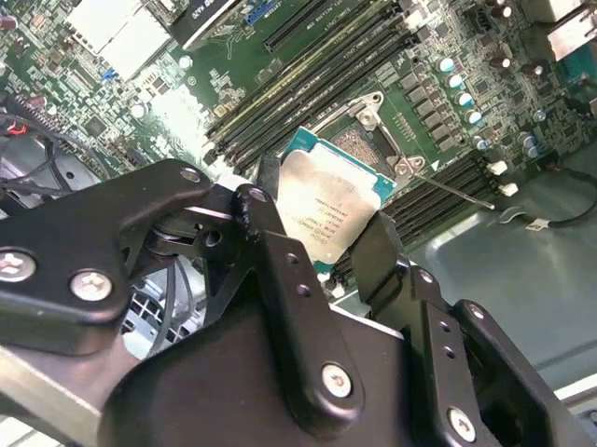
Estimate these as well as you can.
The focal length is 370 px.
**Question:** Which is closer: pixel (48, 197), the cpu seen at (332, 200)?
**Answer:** The cpu seen at (332, 200), by the look of it.

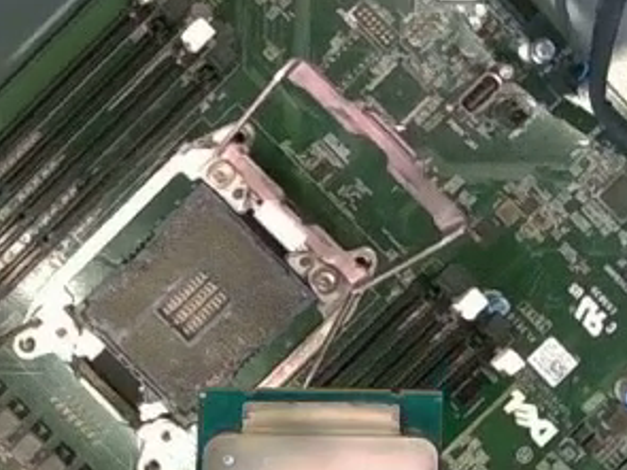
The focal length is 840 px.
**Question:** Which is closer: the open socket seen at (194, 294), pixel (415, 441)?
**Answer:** Pixel (415, 441), by the look of it.

